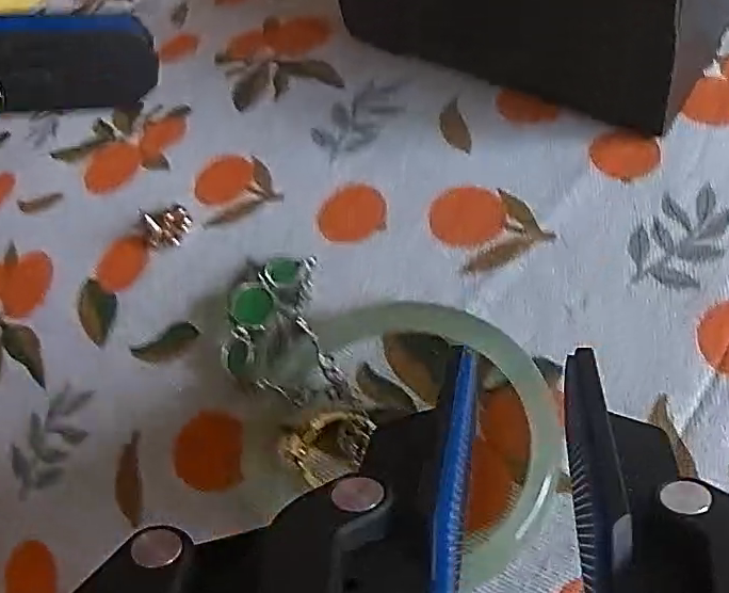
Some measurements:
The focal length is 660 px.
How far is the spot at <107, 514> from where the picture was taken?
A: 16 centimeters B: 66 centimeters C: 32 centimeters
A
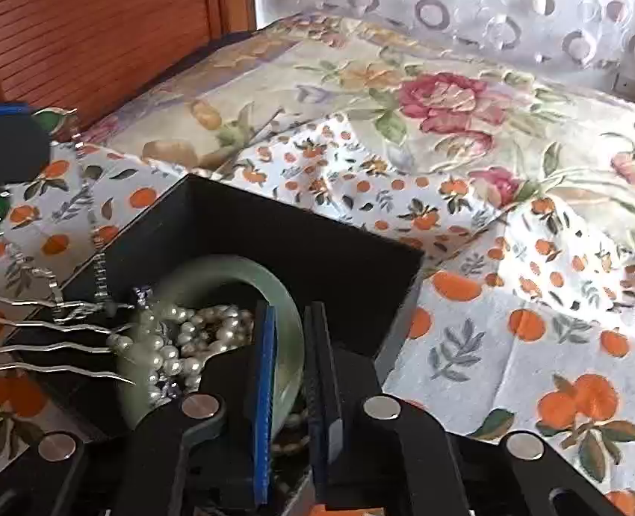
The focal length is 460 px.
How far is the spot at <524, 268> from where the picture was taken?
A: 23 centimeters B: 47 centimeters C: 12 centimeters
B
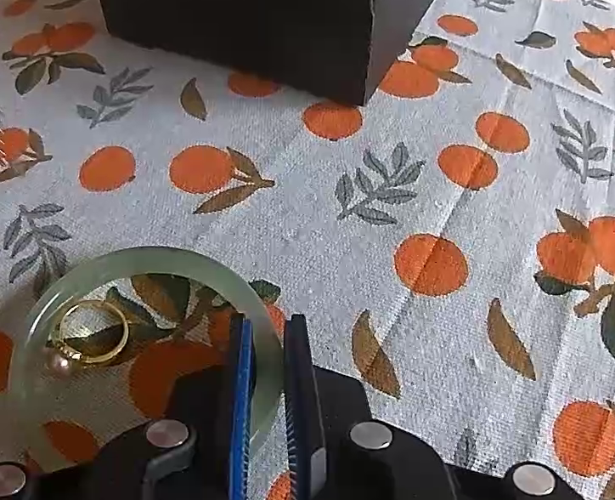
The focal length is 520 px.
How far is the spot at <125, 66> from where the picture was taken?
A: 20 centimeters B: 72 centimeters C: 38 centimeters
A
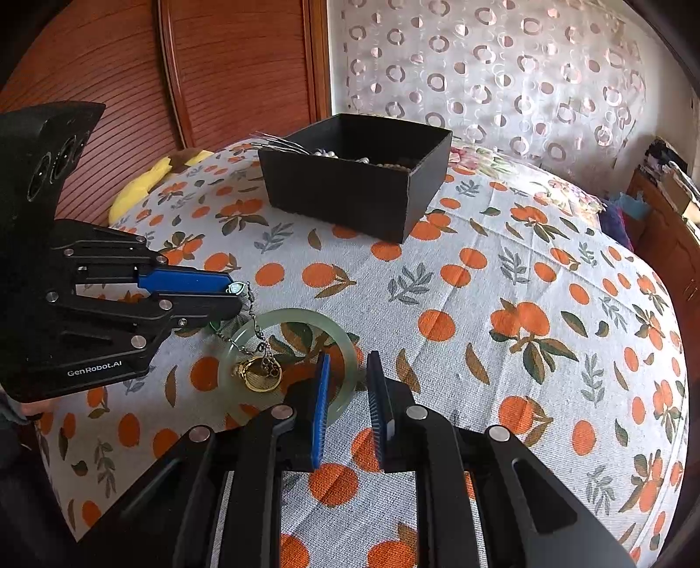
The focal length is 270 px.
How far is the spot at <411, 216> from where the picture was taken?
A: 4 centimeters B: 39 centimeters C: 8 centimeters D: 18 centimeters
D
